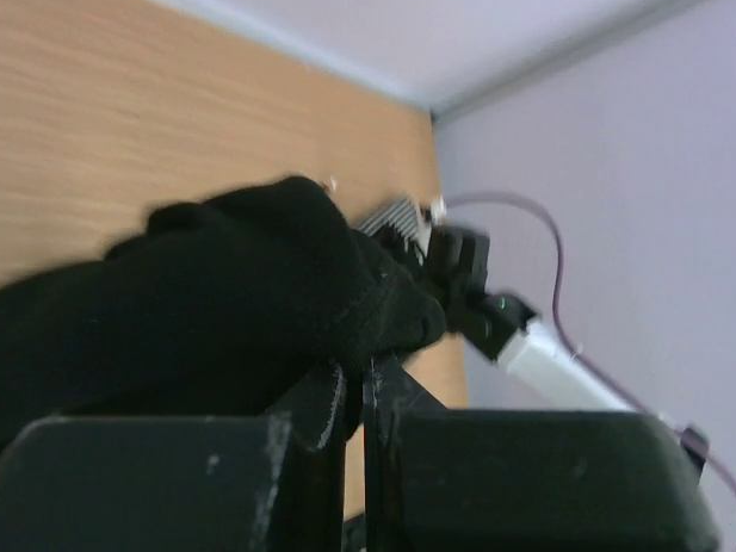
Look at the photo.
Q: What's the range from the camera to the spot at pixel <690, 358>? Reply in plain English.
A: Somewhere near 72.1 centimetres.
Q: Measure how far the spot at pixel <135, 337> and the spot at pixel <595, 78> are from each other. Reply in plain English.
A: Approximately 92.3 centimetres.
Q: Tell me the distance from the viewpoint to the spot at pixel <116, 37>. Reply in plain English.
A: 56.4 centimetres from the camera.
Q: Which is at a greater distance from the camera, the spot at pixel <135, 337> or the spot at pixel <302, 80>? Reply in plain English.
A: The spot at pixel <302, 80> is further away.
Q: Which is closer to the camera if you compare the spot at pixel <235, 378> and the spot at pixel <595, 78>? Reply in plain English.
A: It looks like the spot at pixel <235, 378> is nearer.
Q: Checking: how far is the spot at pixel <268, 11> from my camera right now? Reply in plain English.
A: It's about 66.2 centimetres away.
